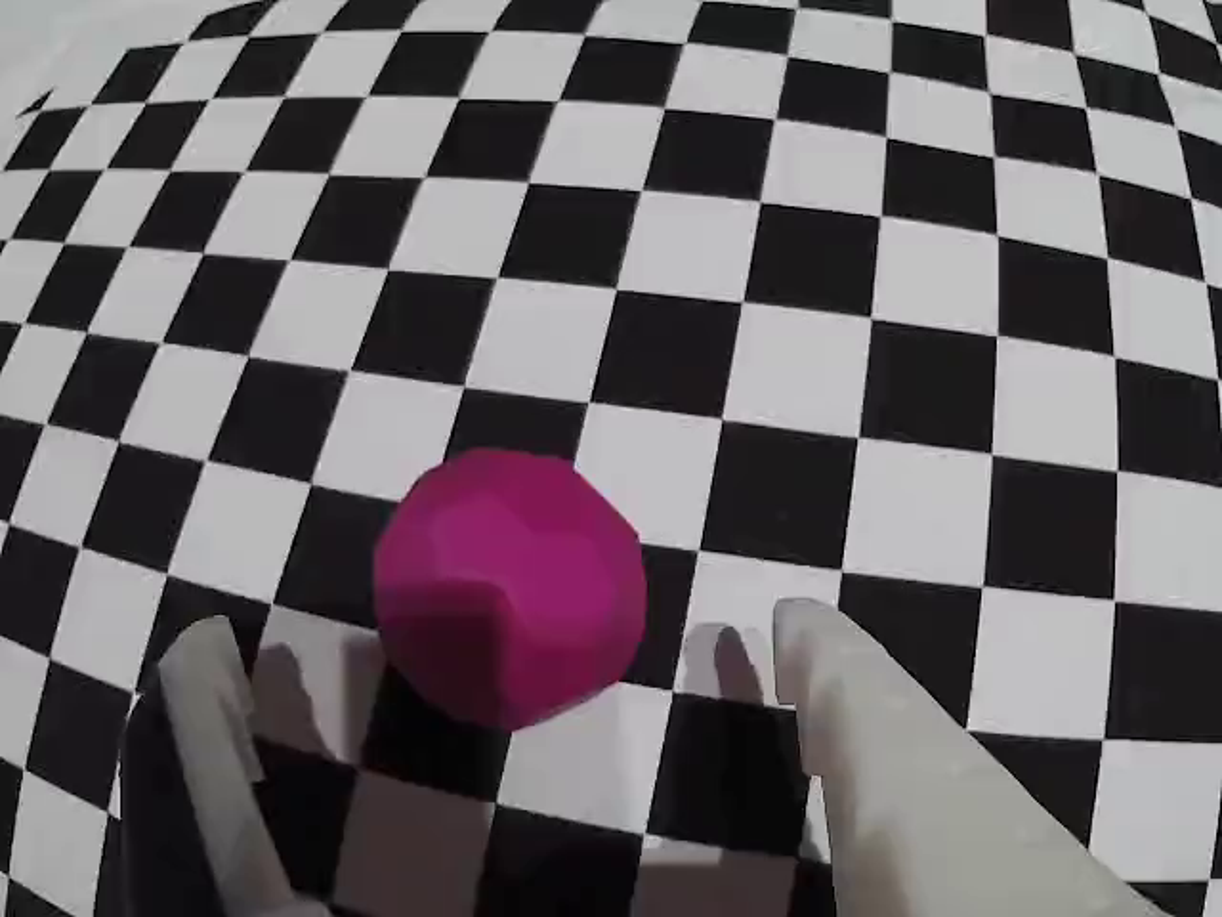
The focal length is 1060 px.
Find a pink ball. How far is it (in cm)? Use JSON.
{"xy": [506, 564], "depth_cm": 11.2}
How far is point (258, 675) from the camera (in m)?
0.138
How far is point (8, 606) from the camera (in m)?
0.142
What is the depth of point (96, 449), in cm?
15.6
